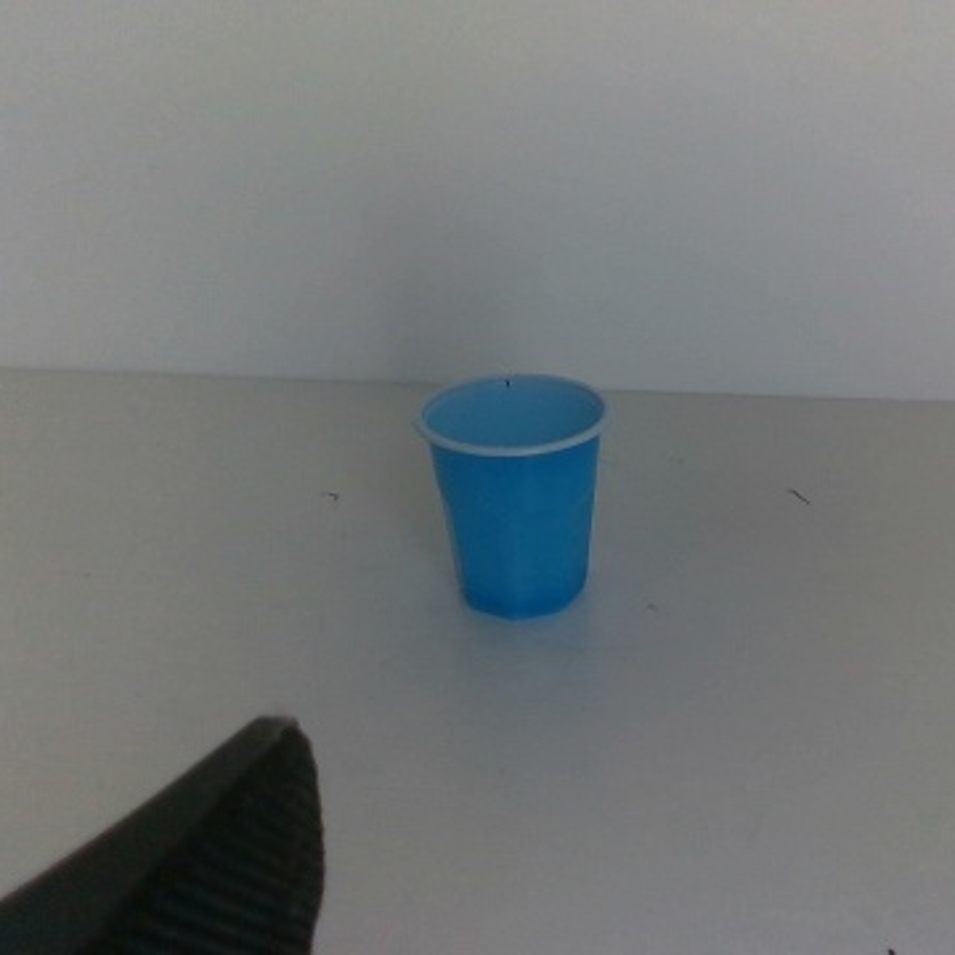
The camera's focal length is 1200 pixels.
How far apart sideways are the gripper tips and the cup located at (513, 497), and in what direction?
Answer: Left by 4.4 centimetres
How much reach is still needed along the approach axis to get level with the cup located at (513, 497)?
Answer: 28.6 centimetres
